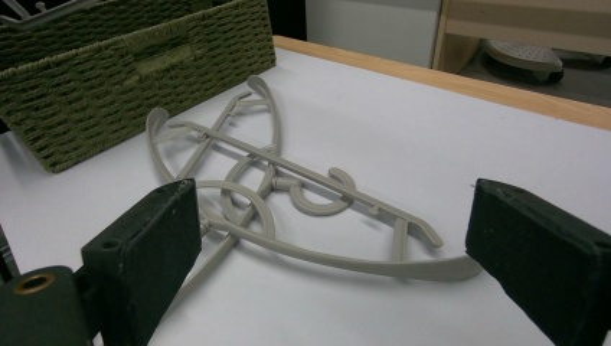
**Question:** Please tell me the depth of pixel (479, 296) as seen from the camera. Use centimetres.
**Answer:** 21.9

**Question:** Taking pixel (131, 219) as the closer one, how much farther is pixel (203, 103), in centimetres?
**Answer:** 41.2

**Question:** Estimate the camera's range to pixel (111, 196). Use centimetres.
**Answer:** 34.0

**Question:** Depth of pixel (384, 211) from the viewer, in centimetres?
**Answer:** 27.7

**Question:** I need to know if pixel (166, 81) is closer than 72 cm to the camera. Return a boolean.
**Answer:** True

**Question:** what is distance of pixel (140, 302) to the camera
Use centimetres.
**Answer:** 6.5

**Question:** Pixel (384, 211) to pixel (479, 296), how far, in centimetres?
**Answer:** 9.5

